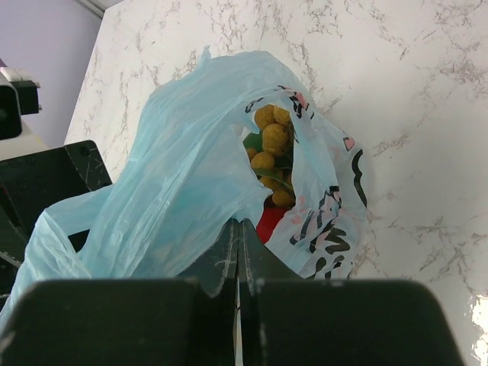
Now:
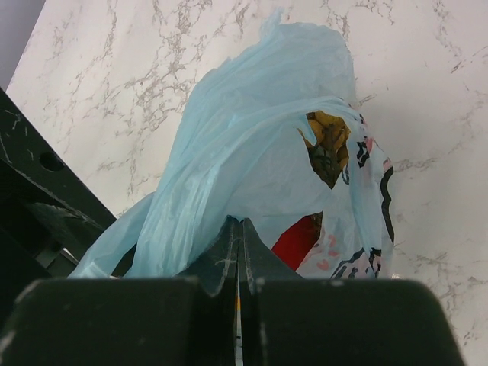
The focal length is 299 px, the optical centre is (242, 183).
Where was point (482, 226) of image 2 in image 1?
[468, 182]
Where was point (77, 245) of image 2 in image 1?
moved
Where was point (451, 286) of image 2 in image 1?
[456, 248]
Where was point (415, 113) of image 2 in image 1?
[379, 101]
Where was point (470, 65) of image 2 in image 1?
[414, 49]
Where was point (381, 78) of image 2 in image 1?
[343, 82]
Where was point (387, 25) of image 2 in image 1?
[337, 39]
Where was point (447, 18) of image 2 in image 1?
[384, 19]
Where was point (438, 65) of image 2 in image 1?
[388, 56]
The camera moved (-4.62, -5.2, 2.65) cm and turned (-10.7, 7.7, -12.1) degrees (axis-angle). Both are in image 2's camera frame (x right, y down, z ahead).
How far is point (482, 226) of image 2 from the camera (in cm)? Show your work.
Match in image 1: (468, 182)
Lens distortion: small
Corrected for the turn = (468, 182) rotated by (10.7, -7.7, 12.1) degrees = (413, 168)
Disparity in x = 413 − 482 = -69 px
Pixels from centre = 413 − 242 = 171 px
Depth = (focal length × move right − pixels from centre × move ahead) / disparity = (299 × (-4.62) − 171 × 2.65) / (-69) = (-1381.38 − 453.15) / (-69) = -1834.53 / (-69) = 26.6 cm
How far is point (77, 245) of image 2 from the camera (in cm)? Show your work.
Match in image 1: it moved, so can't triangulate
Estimated depth ≈ 14.1 cm
